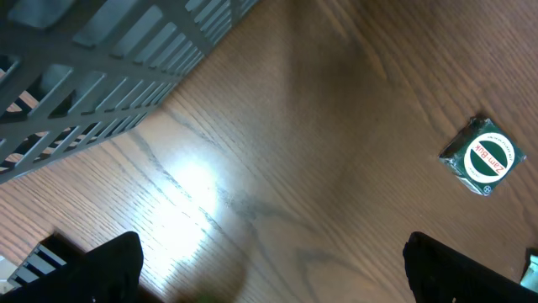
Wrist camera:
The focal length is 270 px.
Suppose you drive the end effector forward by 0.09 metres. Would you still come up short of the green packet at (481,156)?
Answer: yes
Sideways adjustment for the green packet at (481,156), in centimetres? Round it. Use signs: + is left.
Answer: -23
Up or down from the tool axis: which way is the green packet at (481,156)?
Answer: down
